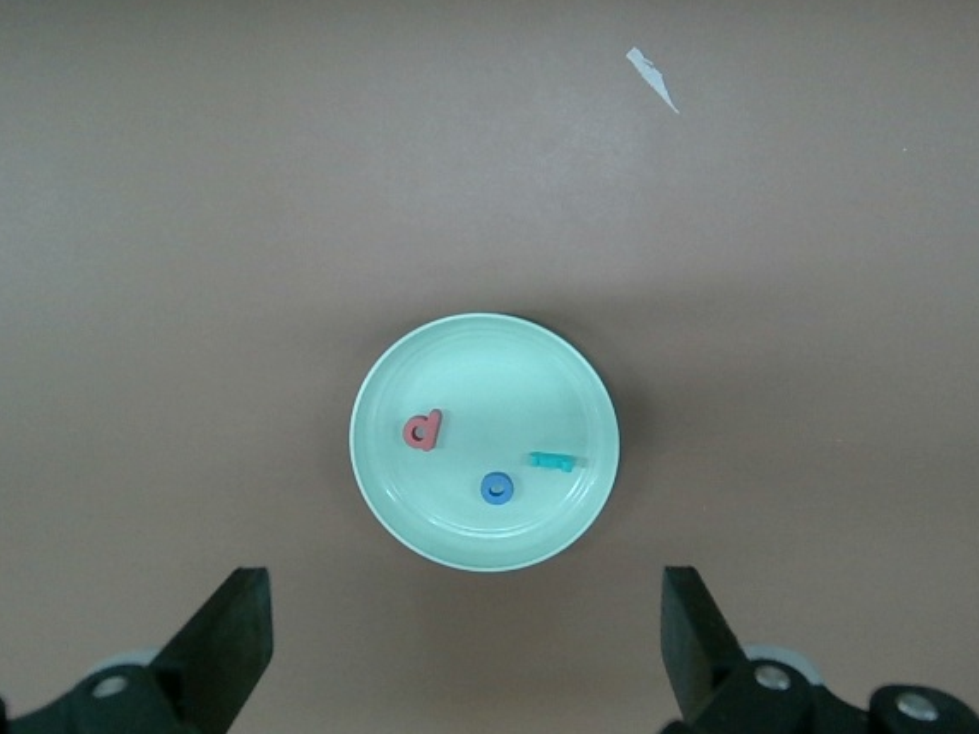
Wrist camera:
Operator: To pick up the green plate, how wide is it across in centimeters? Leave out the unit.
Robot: 19.7
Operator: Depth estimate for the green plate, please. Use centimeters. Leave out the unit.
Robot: 49.8
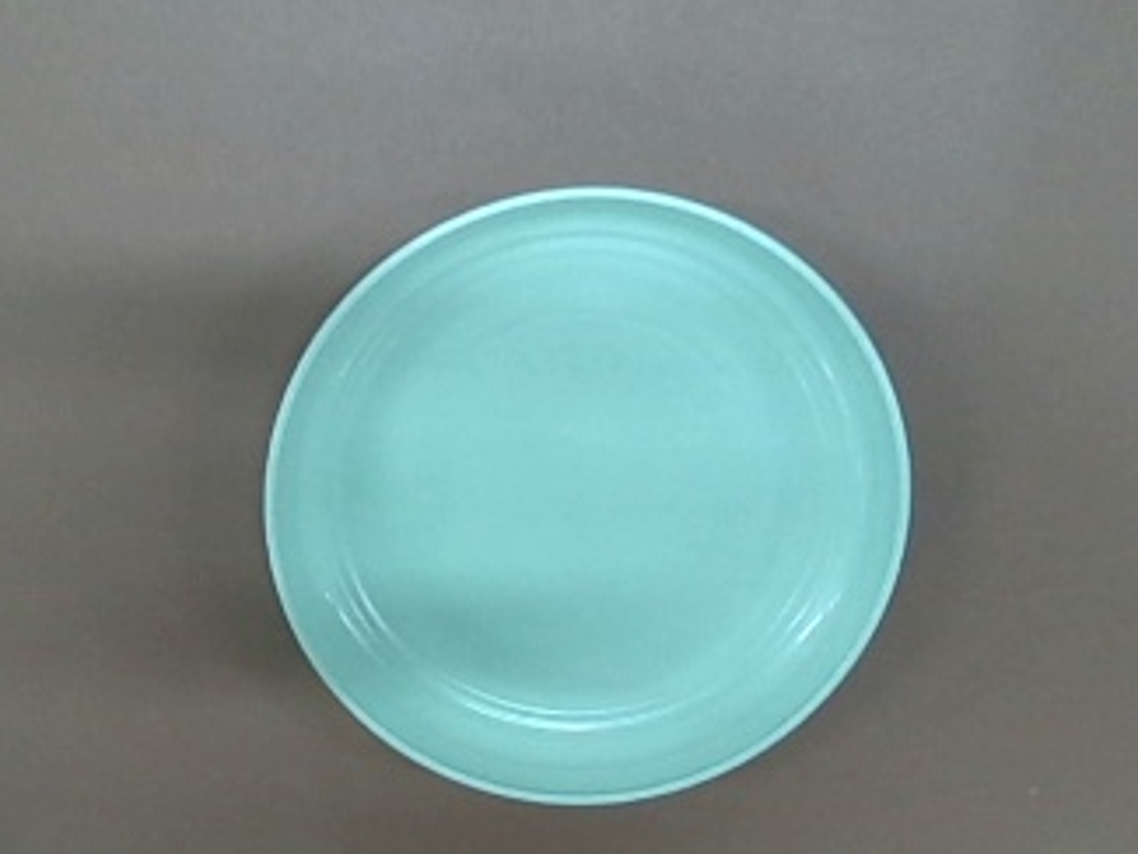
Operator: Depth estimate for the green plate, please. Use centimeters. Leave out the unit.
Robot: 43.8
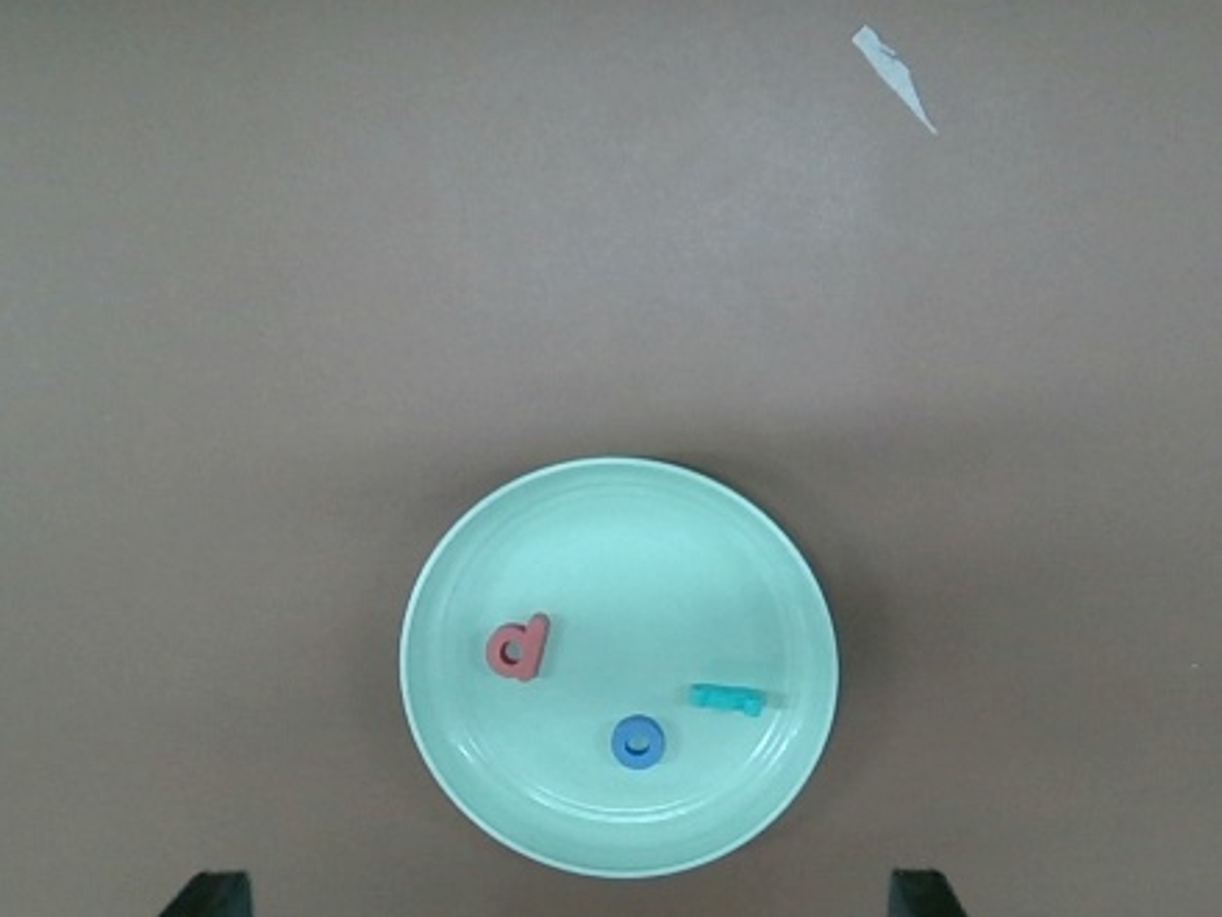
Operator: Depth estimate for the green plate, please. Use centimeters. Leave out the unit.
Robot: 49.8
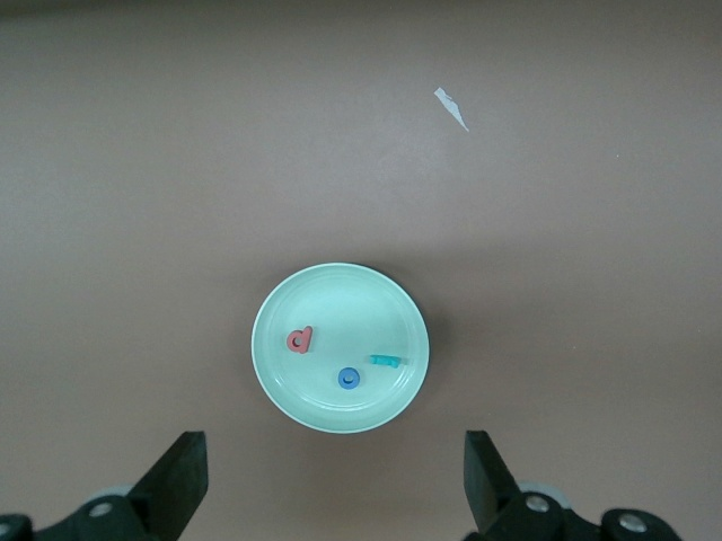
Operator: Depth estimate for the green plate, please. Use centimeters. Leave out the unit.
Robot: 49.8
